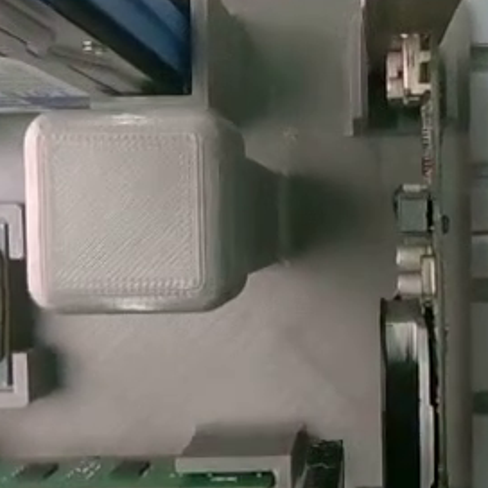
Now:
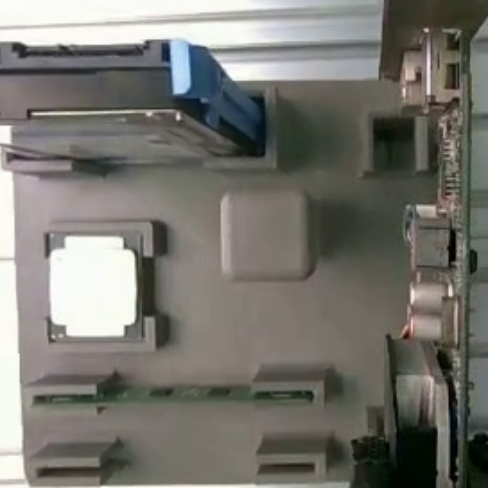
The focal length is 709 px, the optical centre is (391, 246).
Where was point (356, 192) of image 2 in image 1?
[341, 160]
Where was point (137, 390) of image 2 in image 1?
[0, 466]
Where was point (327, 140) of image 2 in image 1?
[301, 79]
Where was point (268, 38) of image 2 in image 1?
out of view
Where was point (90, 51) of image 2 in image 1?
out of view
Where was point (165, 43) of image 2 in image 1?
out of view
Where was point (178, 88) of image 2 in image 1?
out of view
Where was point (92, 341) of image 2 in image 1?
out of view
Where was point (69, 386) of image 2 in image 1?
out of view
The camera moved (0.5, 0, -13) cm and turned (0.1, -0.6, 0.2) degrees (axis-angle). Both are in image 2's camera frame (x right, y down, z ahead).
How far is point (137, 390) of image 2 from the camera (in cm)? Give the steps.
In image 1: (0, 466)
Lens distortion: small
Without the rotation = (0, 466) rotated by (-0.1, 0.6, -0.2) degrees = (10, 467)
Disparity in x = 10 - 137 = -127 px
Pixels from centre = 10 - 391 = -381 px
Depth = (focal length * move right - pixels from centre * move ahead) / disparity = (709 * 0.5 - (-381) * (-13)) / (-127) = (354.5 - 4953) / (-127) = -4598.5 / (-127) = 36.2 cm
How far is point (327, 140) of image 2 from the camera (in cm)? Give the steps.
In image 1: (301, 79)
Lens distortion: small
Without the rotation = (301, 79) rotated by (-0.1, 0.6, -0.2) degrees = (308, 81)
Disparity in y = 81 - 140 = -59 px
Pixels from centre = 81 - 246 = -165 px
Depth = (focal length * move down - pixels from centre * move ahead) / disparity = (709 * 0 - (-165) * (-13)) / (-59) = (0 - 2145) / (-59) = -2145 / (-59) = 36.4 cm
